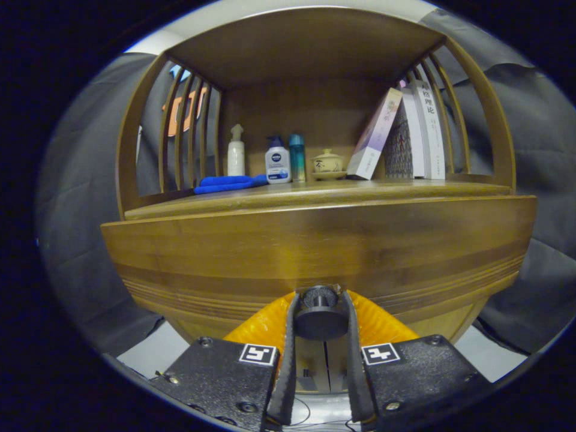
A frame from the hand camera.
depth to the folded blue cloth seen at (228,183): 382 millimetres
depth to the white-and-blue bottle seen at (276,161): 458 millimetres
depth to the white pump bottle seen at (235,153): 461 millimetres
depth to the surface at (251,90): 452 millimetres
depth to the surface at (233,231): 137 millimetres
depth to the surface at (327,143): 468 millimetres
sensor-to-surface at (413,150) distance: 292 millimetres
